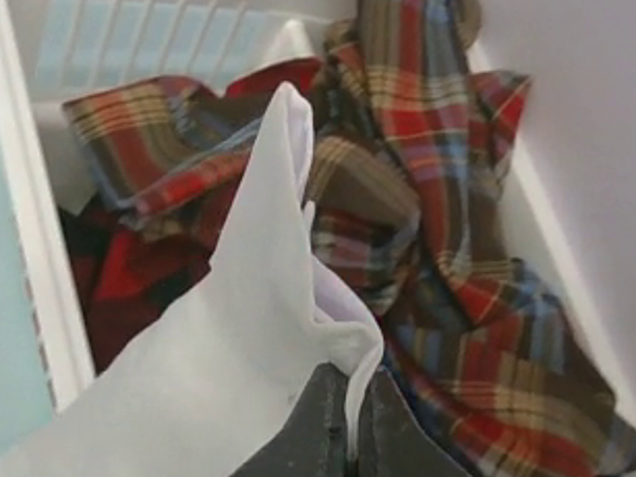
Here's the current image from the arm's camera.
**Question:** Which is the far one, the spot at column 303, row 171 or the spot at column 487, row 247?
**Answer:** the spot at column 487, row 247

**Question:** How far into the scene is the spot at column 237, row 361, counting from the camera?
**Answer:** around 181 millimeters

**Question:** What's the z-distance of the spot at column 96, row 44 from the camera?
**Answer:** around 494 millimeters

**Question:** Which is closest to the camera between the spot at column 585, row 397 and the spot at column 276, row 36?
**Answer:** the spot at column 585, row 397

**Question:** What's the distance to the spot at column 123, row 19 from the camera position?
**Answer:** around 487 millimeters

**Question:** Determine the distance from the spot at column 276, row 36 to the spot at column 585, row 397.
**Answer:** around 299 millimeters

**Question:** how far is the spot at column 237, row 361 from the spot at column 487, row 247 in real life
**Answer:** around 292 millimeters

